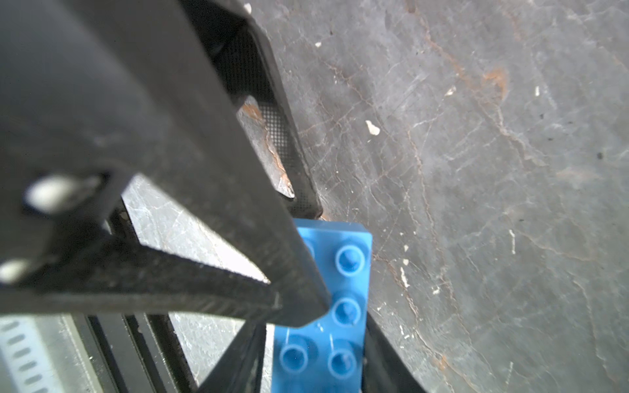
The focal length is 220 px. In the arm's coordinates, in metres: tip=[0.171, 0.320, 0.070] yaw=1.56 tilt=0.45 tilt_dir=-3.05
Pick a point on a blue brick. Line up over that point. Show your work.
Blue brick: at (317, 352)
Spot straight below the gripper: (309, 321)
Error right in the picture ≈ 0.004 m
Error up in the picture ≈ 0.000 m
Picture right, in the arm's axes = (cos(yaw), sin(yaw)) = (cos(1.56), sin(1.56)) = (0.011, 1.000)
Picture up, in the arm's axes = (-sin(yaw), cos(yaw)) = (-1.000, 0.011)
Move = error right * picture right + error up * picture up = 0.004 * (0.011, 1.000) + 0.000 * (-1.000, 0.011) = (0.000, 0.004) m
Goal = tip + move = (0.171, 0.320) + (0.000, 0.004) = (0.171, 0.324) m
Length of the move = sqrt(0.000^2 + 0.004^2) = 0.004 m
Already lined up (within 0.02 m)? 0.004 < 0.02, so yes
